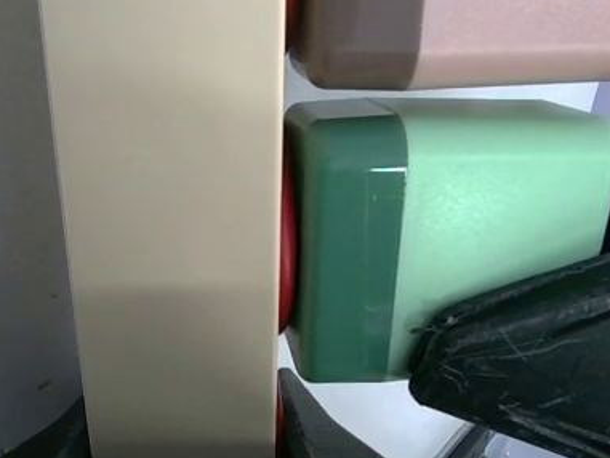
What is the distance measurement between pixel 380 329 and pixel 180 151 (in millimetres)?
40

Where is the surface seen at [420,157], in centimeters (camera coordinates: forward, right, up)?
(8.6, 1.5, 0.9)

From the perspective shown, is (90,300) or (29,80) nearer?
(90,300)

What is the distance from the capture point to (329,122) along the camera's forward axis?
8.8 centimetres

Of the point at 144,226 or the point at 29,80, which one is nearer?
the point at 144,226

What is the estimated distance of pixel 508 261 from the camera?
93mm

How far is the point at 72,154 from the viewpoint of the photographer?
74 mm

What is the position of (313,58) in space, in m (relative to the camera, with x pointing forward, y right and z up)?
(0.084, 0.001, 0.022)

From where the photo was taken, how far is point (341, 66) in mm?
83

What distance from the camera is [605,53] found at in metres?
0.087

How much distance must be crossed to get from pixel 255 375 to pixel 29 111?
61mm

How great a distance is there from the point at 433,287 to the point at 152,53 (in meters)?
0.050

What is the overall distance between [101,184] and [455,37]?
4.8 cm

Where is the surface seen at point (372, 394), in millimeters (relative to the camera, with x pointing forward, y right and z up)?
(307, 33, -82)

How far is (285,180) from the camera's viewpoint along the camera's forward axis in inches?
3.56

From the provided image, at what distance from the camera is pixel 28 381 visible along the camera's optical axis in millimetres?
119

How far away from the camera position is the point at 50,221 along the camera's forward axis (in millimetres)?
115

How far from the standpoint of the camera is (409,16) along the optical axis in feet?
0.261

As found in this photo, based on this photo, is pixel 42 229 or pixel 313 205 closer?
pixel 313 205

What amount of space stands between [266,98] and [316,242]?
22mm

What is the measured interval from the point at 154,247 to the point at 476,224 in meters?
0.045
